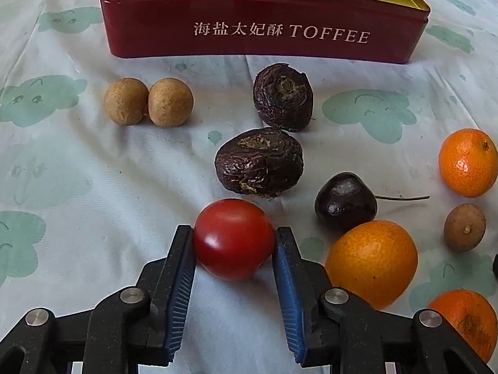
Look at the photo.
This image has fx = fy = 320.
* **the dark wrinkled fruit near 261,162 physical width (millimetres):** 37
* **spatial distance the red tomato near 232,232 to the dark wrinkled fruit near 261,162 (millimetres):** 33
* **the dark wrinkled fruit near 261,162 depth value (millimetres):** 128
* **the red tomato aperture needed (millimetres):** 29
